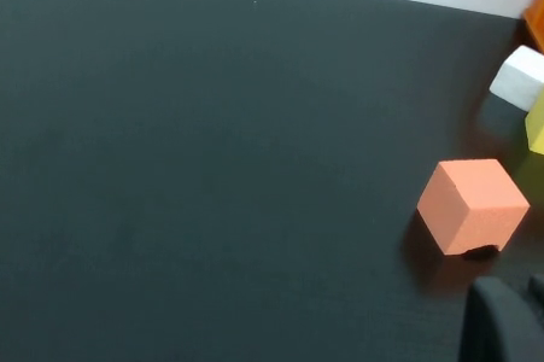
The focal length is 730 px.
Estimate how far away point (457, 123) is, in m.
0.514
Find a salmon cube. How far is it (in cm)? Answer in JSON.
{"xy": [471, 204], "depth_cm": 38.7}
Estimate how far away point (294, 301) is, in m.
0.361
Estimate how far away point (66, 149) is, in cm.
41.3
